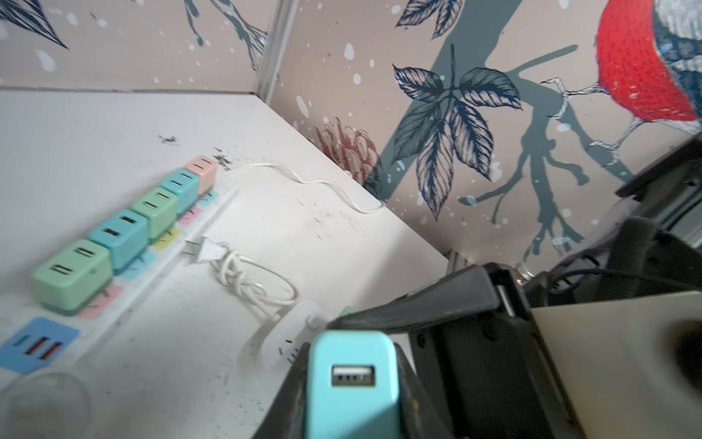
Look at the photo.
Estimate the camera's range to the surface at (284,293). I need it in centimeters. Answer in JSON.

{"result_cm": 35.1}

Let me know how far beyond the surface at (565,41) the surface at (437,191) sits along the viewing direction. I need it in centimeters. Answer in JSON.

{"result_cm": 21.0}

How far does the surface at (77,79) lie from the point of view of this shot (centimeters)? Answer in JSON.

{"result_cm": 43.9}

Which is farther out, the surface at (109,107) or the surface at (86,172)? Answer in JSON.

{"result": "surface at (109,107)"}

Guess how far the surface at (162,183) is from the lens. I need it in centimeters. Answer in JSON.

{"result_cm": 28.1}

